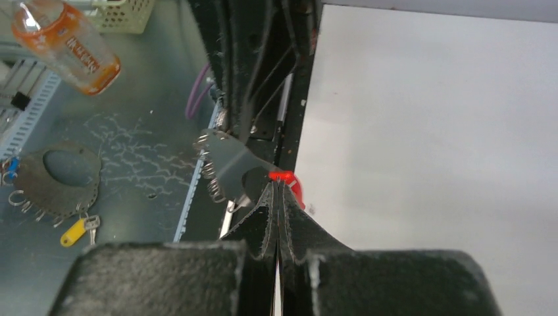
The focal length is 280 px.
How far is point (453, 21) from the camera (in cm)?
58.0
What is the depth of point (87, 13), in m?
0.562
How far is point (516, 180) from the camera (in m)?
0.444
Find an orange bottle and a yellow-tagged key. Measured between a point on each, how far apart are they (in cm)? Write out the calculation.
Orange bottle: at (52, 29), depth ≈ 42.3 cm
Yellow-tagged key: at (74, 233), depth ≈ 44.0 cm
Gap across the image ≈ 31.2 cm
Depth gap = 44.0 − 42.3 = 1.7 cm
Total distance = √(gap across the image² + depth gap²) = √(31.2² + 1.7²) = 31.2 cm
